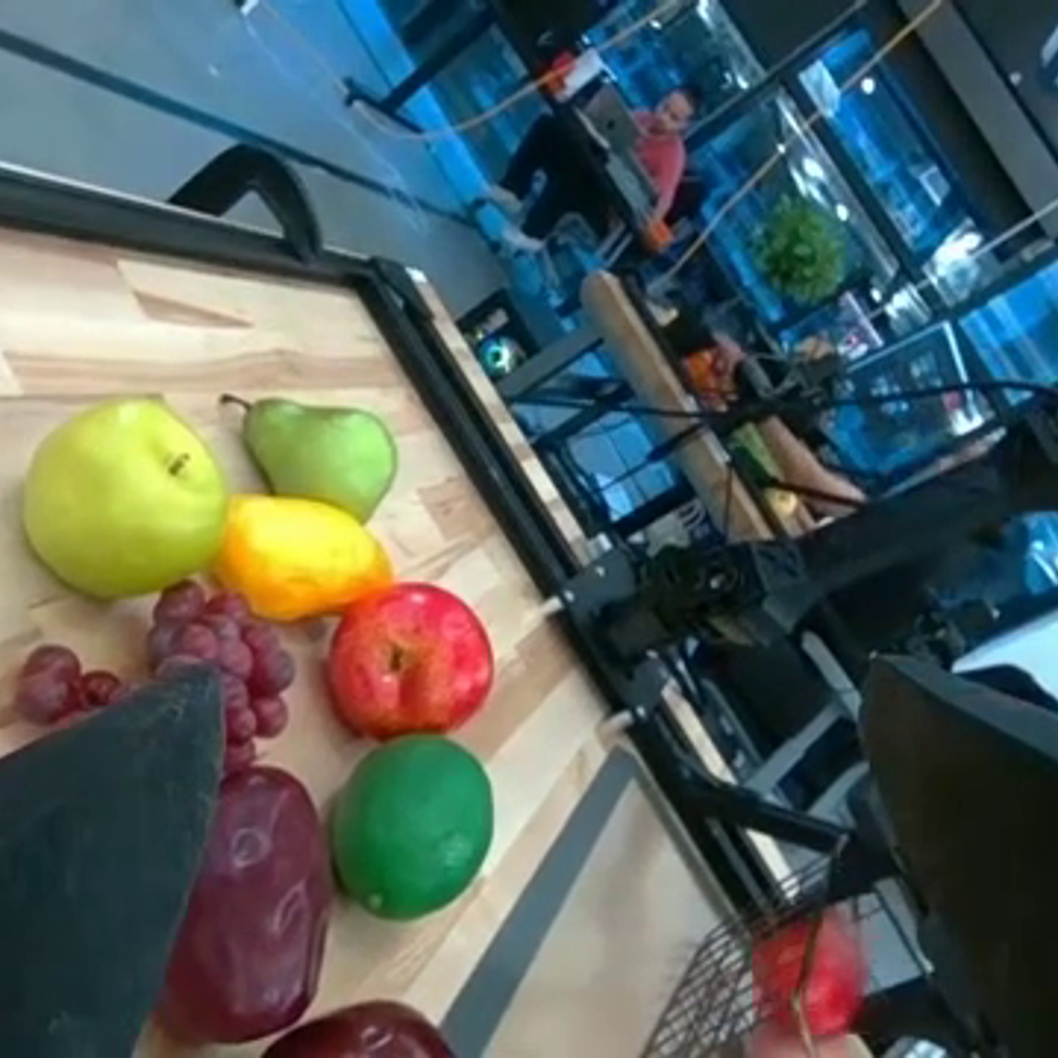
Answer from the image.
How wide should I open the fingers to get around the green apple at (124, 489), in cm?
Just about 7.7cm.
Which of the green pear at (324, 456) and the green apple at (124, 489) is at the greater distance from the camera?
The green pear is deeper.
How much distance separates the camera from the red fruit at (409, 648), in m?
0.456m, roughly.
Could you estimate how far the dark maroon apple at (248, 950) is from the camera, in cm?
29.2cm, roughly.
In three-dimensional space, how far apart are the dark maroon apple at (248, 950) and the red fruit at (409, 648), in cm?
They're about 18.5cm apart.
